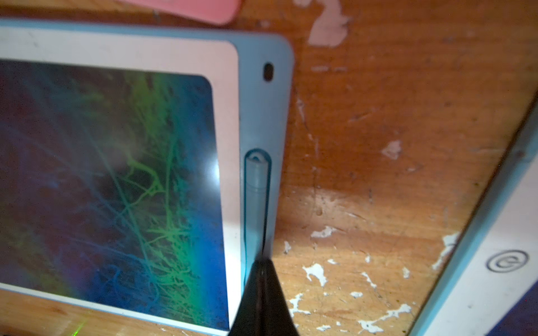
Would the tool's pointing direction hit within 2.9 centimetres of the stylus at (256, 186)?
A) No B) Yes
A
